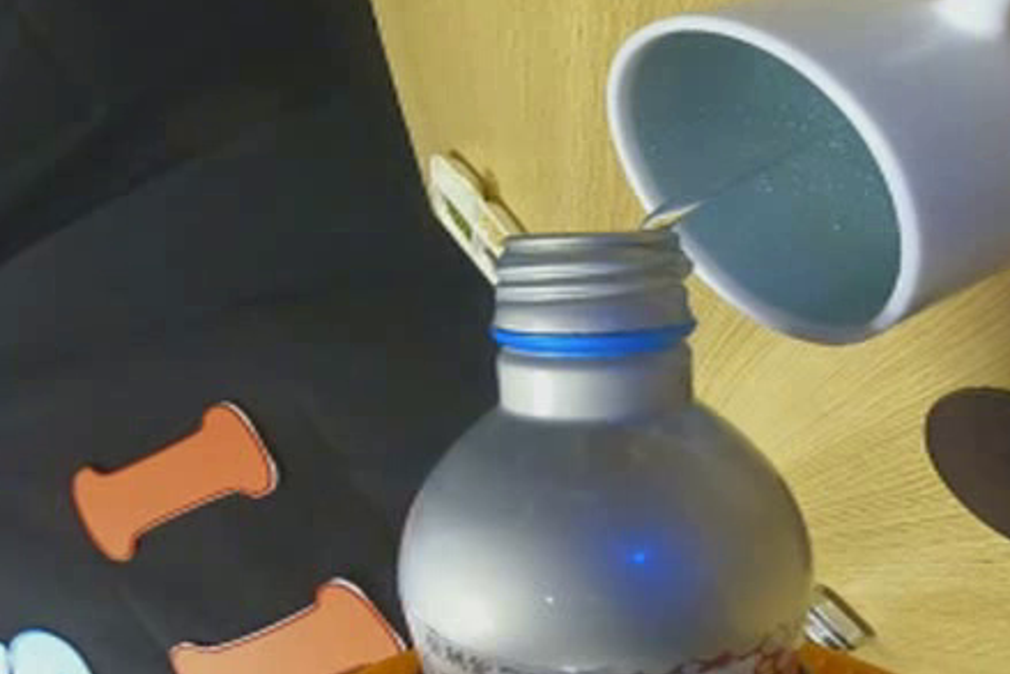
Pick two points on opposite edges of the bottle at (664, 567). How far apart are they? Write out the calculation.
True size: about 5.7 cm
Opposite edges: (399, 567), (810, 567)
Apparent size = 810 - 399 = 411 px
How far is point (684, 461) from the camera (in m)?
0.096
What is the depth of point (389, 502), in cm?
65.1
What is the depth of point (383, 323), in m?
0.691
